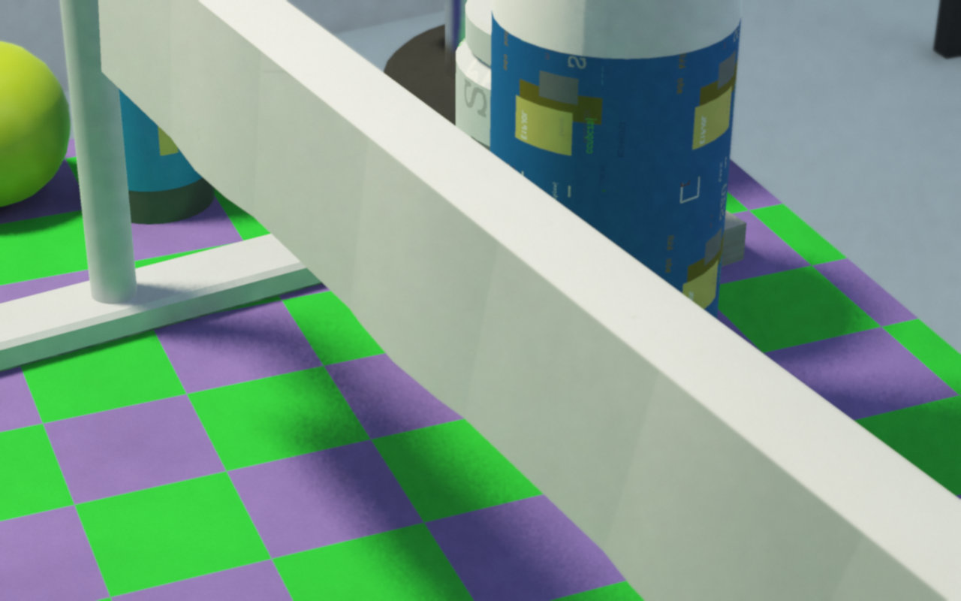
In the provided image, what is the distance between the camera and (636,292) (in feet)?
1.313

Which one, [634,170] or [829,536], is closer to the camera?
[829,536]

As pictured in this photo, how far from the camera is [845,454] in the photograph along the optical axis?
35.0 cm

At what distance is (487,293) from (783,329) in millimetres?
315

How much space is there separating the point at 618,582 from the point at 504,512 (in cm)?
4.9

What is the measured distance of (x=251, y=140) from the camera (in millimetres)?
529

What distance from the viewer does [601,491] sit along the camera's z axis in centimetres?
40.6

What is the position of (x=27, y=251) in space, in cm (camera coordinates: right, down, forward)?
(-17.9, -1.9, 77.3)

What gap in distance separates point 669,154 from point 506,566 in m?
0.136

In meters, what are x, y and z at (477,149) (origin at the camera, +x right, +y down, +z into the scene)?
(-0.001, -0.036, 0.461)

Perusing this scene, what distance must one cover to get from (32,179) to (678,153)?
31.1 cm

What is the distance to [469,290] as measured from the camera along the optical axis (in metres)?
0.438

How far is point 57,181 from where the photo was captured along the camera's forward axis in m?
0.826

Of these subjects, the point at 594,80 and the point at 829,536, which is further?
the point at 594,80

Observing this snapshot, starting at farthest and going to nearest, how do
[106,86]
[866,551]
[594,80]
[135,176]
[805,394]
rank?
[135,176]
[106,86]
[594,80]
[805,394]
[866,551]

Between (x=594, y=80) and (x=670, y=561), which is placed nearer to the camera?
(x=670, y=561)

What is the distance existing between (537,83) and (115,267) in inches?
8.03

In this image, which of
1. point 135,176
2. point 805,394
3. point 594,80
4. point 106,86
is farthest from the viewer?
point 135,176

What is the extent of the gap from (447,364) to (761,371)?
3.92 inches

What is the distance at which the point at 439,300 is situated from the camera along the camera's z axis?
451 mm

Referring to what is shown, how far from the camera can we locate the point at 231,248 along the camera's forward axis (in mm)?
751

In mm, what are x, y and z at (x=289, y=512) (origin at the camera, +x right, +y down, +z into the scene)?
(-61, 68, 624)

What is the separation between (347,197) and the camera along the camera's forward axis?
48.4 cm
